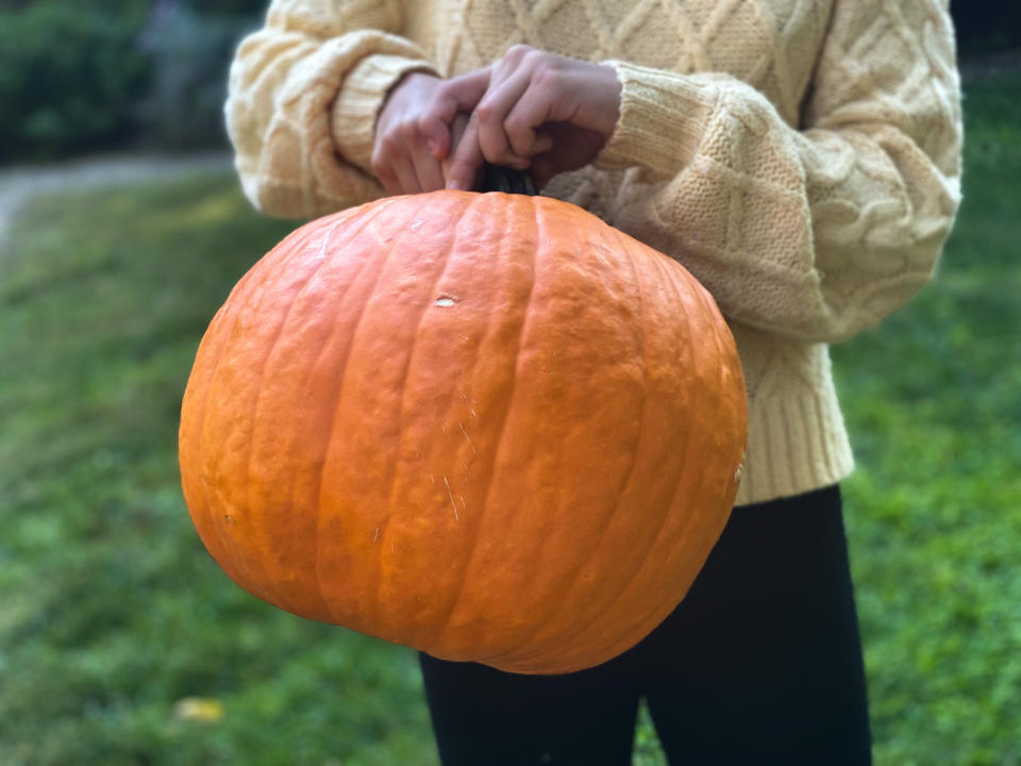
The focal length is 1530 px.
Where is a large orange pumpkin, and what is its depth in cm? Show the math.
Position in the image: (465, 430)
Opposite edges: (184, 409), (741, 451)
Size in pixels = sqrt((741 - 184)**2 + (451 - 409)**2) = 559 px
True size ~ 34.0 cm
Distance = focal length * true size / size in pixels = 1530 * 34.0 / 559 = 93.1 cm
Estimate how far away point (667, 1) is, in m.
1.084
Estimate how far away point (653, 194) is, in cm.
105.9
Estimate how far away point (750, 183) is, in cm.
103.0
